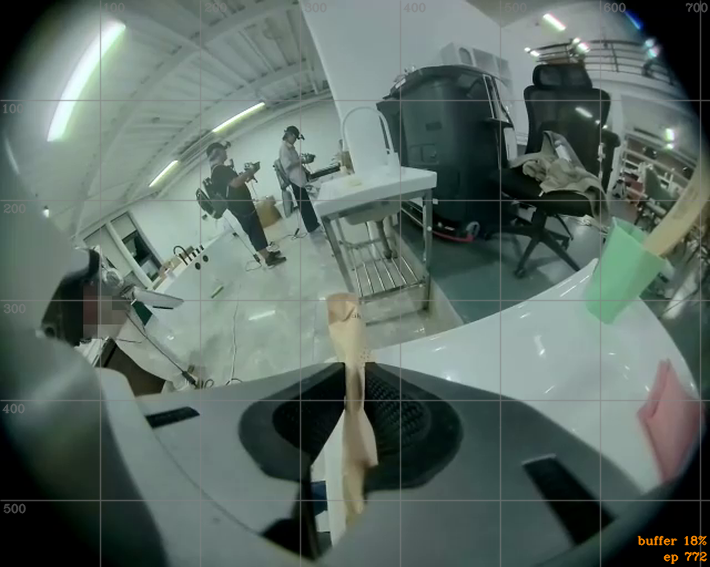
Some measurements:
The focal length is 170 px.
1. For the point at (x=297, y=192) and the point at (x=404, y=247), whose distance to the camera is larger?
The point at (x=297, y=192)
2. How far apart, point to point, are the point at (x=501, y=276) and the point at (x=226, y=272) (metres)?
3.43 m
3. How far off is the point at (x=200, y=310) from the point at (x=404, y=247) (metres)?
2.67 m
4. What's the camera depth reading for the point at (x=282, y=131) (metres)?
3.26 m
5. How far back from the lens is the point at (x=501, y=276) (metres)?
0.73 m
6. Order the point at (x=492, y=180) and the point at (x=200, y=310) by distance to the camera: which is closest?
The point at (x=492, y=180)
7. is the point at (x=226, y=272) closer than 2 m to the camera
No
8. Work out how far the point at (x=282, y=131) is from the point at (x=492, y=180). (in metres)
4.97 m
